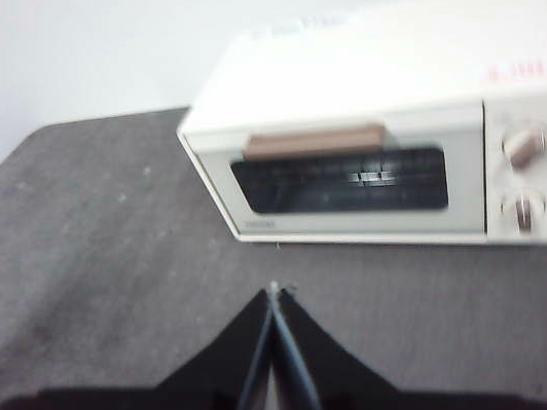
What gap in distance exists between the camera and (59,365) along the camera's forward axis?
58.1cm

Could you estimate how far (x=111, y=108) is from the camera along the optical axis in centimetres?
101.3

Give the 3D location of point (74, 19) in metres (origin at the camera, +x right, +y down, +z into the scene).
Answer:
(-0.369, -0.346, 0.871)

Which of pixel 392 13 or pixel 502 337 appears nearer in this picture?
pixel 502 337

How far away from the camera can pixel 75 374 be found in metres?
0.563

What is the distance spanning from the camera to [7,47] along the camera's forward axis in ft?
3.128

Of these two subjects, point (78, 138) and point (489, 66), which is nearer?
point (489, 66)

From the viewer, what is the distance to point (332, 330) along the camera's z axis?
0.499m

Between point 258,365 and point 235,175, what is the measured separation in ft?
1.411

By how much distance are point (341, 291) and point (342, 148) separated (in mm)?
186

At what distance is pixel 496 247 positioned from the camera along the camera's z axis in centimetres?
51.1

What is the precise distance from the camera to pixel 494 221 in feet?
1.526

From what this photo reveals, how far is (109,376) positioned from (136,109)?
0.616 meters

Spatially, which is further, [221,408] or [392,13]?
[392,13]

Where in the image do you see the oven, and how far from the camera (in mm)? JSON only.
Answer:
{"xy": [389, 136], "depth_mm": 424}

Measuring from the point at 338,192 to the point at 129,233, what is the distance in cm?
37.0

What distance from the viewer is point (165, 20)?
82.7cm

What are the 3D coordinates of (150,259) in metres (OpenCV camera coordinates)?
(-0.176, 0.078, 0.665)
